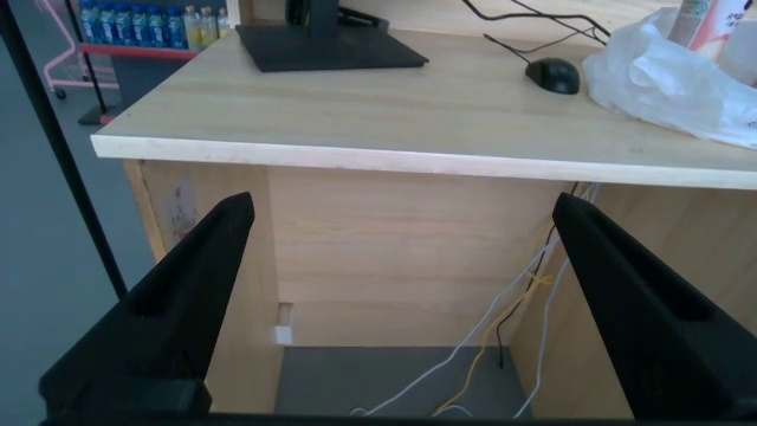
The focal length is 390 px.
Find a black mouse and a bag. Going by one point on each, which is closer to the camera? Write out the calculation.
Black mouse: at (552, 72), depth ≈ 49.2 cm
Bag: at (653, 81), depth ≈ 37.0 cm
Compare the depths: 37.0 < 49.2
Answer: bag
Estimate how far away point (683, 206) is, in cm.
66.6
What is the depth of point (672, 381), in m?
0.078
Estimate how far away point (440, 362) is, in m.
1.212
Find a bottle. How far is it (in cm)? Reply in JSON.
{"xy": [156, 24], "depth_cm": 153.9}
